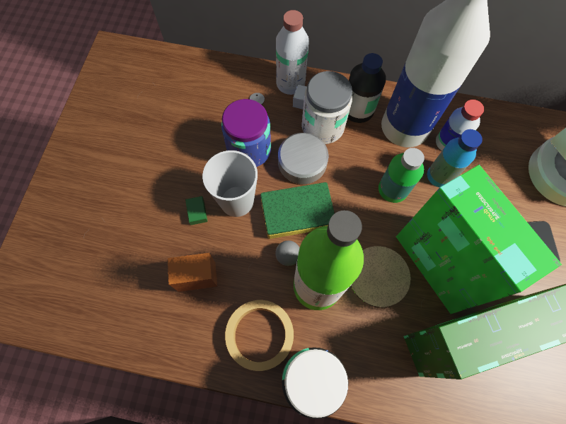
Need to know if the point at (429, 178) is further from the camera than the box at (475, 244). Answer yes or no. Yes.
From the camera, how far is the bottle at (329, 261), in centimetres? The depth is 44.4 cm.
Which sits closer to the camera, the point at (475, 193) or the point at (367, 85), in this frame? The point at (475, 193) is closer.
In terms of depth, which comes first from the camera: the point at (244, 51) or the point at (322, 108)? The point at (322, 108) is closer.
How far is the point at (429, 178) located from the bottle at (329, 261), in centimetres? About 36.4 cm.
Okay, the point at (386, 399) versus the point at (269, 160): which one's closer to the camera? The point at (386, 399), it seems.
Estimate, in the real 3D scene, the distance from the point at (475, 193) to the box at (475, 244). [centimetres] That's roughly 5.9 cm.
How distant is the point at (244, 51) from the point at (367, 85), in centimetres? Around 58.2 cm.
